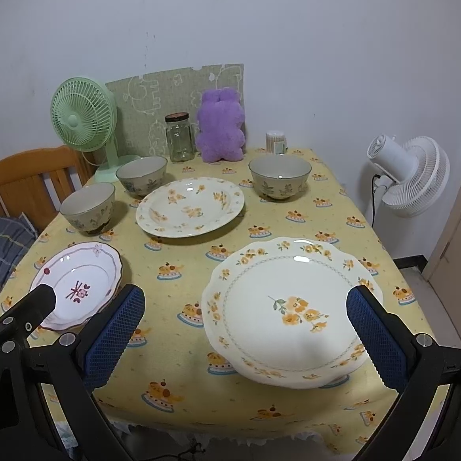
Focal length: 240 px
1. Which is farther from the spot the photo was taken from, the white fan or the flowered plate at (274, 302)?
the white fan
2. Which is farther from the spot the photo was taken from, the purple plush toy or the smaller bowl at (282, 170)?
the purple plush toy
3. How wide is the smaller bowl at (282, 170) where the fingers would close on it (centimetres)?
around 10 cm
